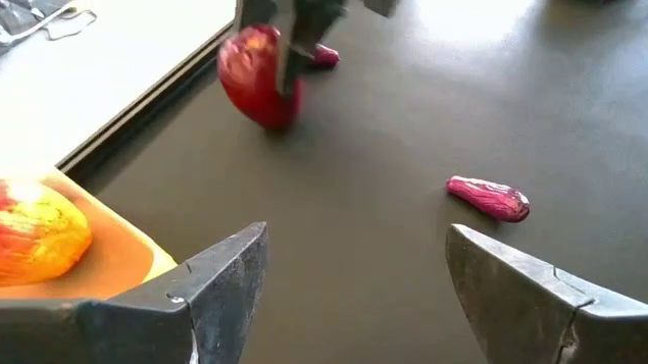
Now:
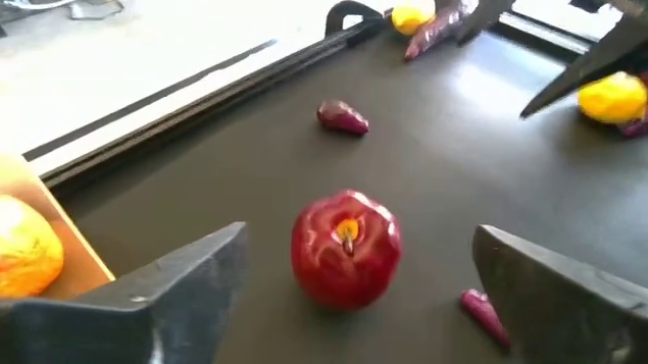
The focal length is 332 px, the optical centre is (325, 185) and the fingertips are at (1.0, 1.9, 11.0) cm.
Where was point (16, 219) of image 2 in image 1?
[38, 196]
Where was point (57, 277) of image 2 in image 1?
[90, 244]
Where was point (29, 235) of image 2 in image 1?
[51, 207]
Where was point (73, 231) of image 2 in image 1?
[99, 207]
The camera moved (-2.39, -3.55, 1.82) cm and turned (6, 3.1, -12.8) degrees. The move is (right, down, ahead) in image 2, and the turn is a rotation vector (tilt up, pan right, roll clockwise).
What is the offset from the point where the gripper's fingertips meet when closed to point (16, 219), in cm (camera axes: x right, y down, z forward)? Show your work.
Same point in image 1: (38, 196)
Lens distortion: small
With the camera's turn undone = (38, 196) rotated by (-6, -3.1, 12.8) degrees = (7, 163)
Parallax in y = 163 − 219 = -56 px
Pixels from centre = 163 − 185 = -22 px
Depth = (focal length × move down − pixels from centre × move ahead) / parallax = (332 × (-3.55) − (-22) × 1.82) / (-56) = (-1178.6 − (-40.04)) / (-56) = -1138.56 / (-56) = 20.3 cm
Right of the camera ≈ -19.1 cm
Down from the camera ≈ 2.1 cm
Offset = (right, down, depth) − fingertips = (-19.1, 2.1, 20.3) − (1.0, 1.9, 11.0) = (-20.1, 0.2, 9.3) cm
Would closing now pinch that exact spot? no
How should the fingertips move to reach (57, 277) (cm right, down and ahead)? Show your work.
Same point in image 1: (90, 244)
Lens distortion: small
With the camera's turn undone = (90, 244) rotated by (-6, -3.1, 12.8) degrees = (46, 224)
Parallax in y = 224 − 277 = -53 px
Pixels from centre = 224 − 185 = 39 px
Depth = (focal length × move down − pixels from centre × move ahead) / parallax = (332 × (-3.55) − 39 × 1.82) / (-53) = (-1178.6 − 70.98) / (-53) = -1249.58 / (-53) = 23.6 cm
Right of the camera ≈ -19.3 cm
Down from the camera ≈ 6.6 cm
Offset = (right, down, depth) − fingertips = (-19.3, 6.6, 23.6) − (1.0, 1.9, 11.0) = (-20.3, 4.7, 12.6) cm
Would closing now pinch that exact spot? no
